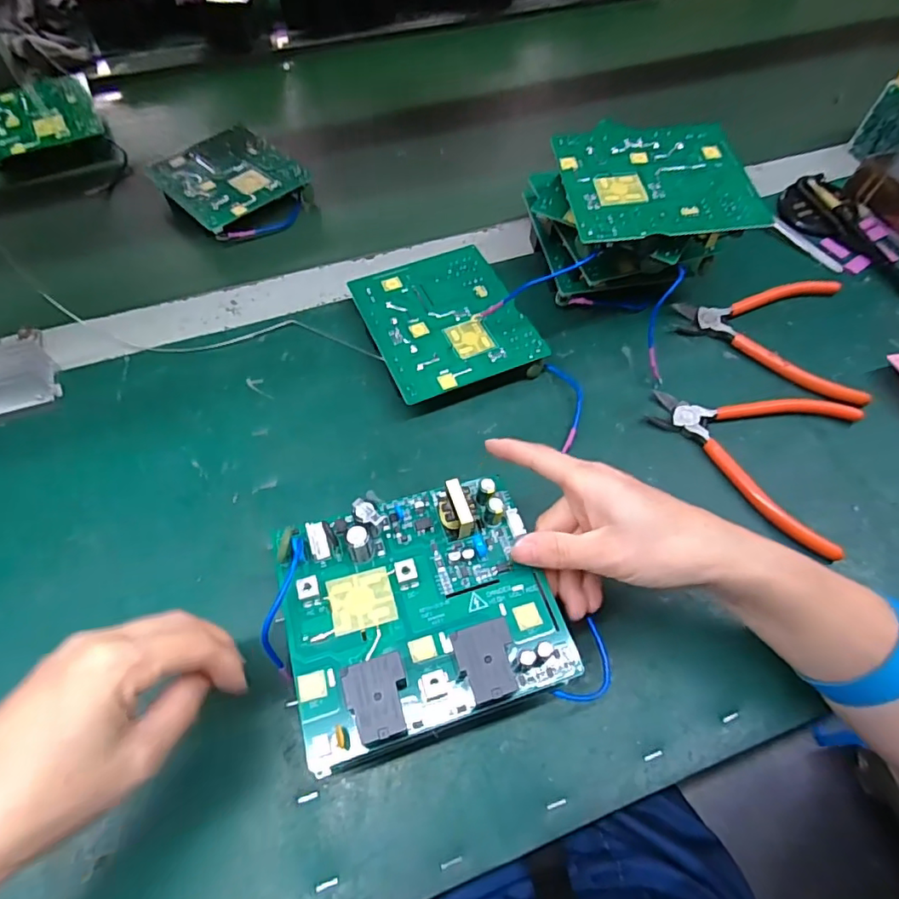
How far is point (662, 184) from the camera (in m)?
0.378
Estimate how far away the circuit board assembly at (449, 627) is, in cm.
26.1
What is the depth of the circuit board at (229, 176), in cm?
51.7
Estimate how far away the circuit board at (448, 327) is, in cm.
41.9
